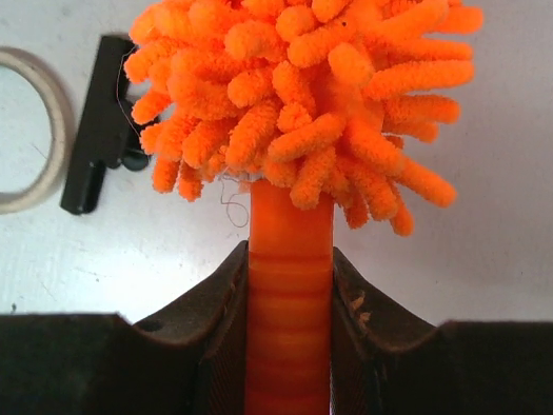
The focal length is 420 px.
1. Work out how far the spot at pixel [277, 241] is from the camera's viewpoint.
The estimated depth of the spot at pixel [277, 241] from the camera is 112 mm.
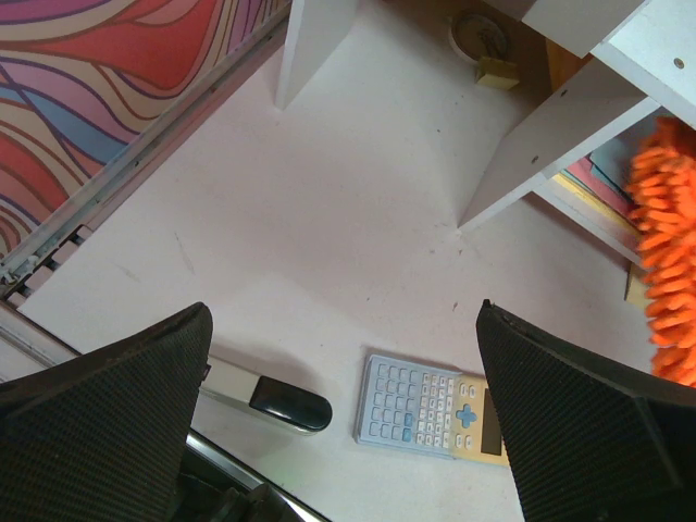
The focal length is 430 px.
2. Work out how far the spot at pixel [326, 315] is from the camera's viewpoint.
The estimated depth of the spot at pixel [326, 315] from the camera is 416 mm.
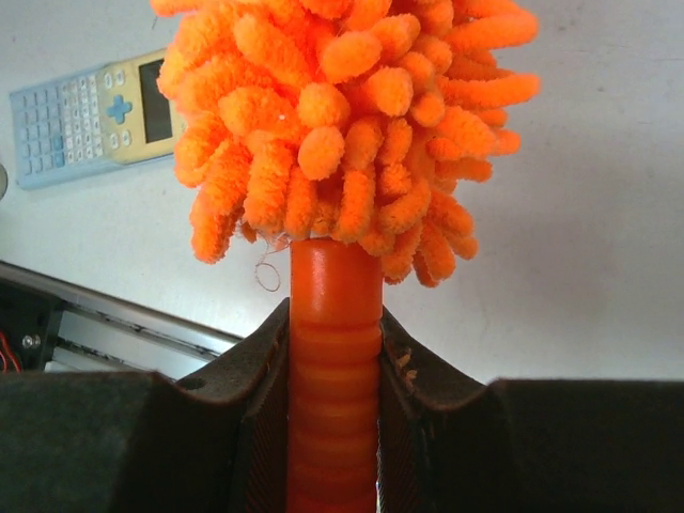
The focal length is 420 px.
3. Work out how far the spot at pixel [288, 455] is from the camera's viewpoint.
The estimated depth of the spot at pixel [288, 455] from the camera is 106 mm.
